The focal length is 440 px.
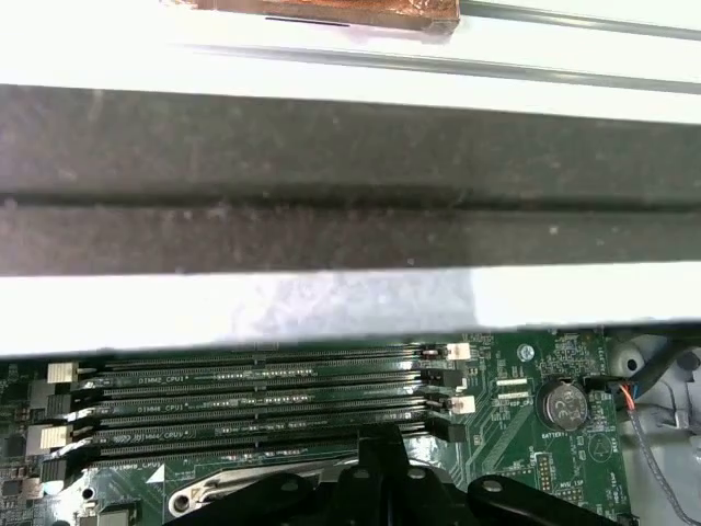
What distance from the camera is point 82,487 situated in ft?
0.50

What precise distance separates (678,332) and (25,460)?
305 mm

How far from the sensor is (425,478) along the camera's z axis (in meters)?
0.10

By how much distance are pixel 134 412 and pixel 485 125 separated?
0.17 meters

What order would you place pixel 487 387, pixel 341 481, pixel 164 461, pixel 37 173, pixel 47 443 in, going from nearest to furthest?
pixel 37 173, pixel 341 481, pixel 47 443, pixel 164 461, pixel 487 387

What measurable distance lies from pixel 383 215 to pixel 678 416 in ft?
0.86

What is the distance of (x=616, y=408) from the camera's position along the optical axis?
0.20 metres

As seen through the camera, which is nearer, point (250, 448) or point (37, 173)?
point (37, 173)

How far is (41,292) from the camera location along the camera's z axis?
1.10 inches

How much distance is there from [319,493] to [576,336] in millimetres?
159

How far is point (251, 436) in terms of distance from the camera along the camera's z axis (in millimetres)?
166

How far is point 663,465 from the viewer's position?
0.21 m

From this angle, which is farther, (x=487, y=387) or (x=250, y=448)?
(x=487, y=387)

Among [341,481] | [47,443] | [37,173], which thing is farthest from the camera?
[47,443]

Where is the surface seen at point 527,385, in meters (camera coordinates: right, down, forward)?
(0.080, 0.052, 0.193)

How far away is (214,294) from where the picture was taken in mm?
30

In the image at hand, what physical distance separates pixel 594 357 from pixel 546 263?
0.653 ft

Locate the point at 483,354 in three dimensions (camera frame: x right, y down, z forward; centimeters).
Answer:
(6.0, 3.8, 19.2)

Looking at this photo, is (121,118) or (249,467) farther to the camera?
(249,467)

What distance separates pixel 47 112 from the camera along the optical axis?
0.093 feet

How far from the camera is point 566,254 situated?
3.6 cm

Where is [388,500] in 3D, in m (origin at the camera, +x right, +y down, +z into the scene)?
(0.008, 0.050, 0.093)

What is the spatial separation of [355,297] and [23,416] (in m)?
0.18
